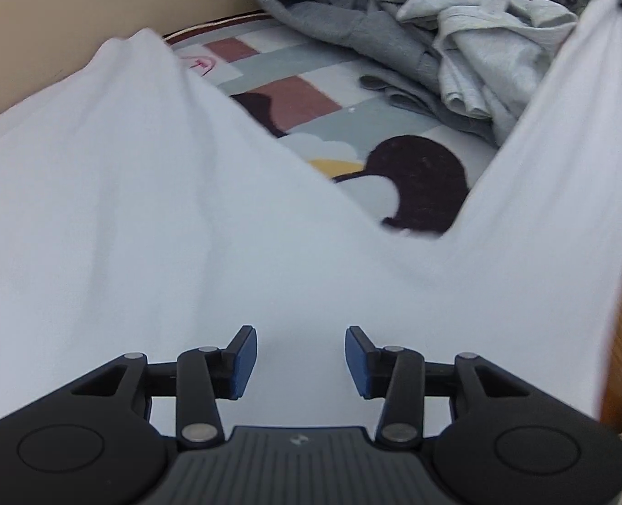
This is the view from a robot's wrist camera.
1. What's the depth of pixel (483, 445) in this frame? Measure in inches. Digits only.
2.1
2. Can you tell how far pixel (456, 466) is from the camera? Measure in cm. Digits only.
5.0
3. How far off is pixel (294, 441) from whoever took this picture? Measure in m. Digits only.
0.059
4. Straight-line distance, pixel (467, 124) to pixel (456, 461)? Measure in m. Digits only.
0.331
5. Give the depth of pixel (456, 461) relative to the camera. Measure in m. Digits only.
0.051
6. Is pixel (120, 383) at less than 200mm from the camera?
Yes
